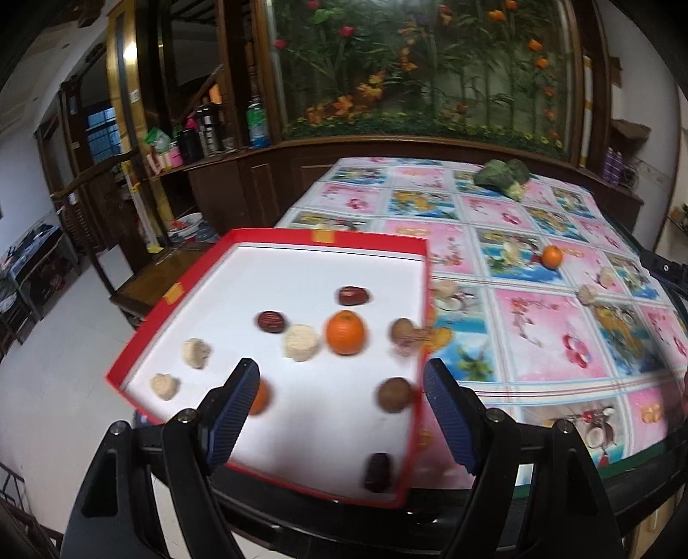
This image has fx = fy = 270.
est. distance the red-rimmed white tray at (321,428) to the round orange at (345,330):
7.2 cm.
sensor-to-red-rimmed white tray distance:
16.2 cm.
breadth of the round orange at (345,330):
3.0 cm.
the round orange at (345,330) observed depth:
19.2 cm.
